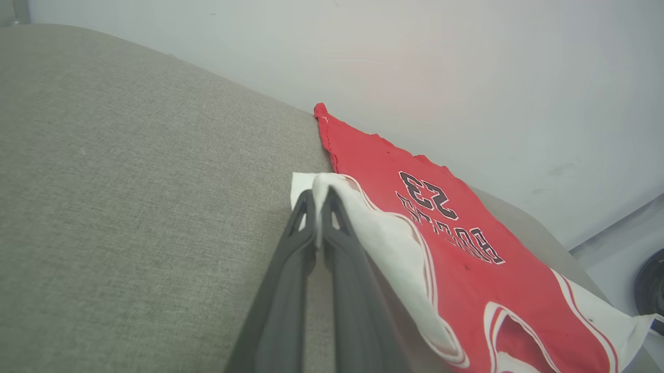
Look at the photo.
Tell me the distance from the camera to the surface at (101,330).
4.8 inches
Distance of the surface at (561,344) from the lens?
10.1 inches
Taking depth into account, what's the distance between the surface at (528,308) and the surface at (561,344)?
1.7 inches
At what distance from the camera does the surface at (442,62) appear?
21.8 inches
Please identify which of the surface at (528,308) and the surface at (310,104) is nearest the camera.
the surface at (528,308)
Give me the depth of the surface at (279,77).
21.8 inches
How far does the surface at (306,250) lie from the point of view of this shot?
3.0 inches
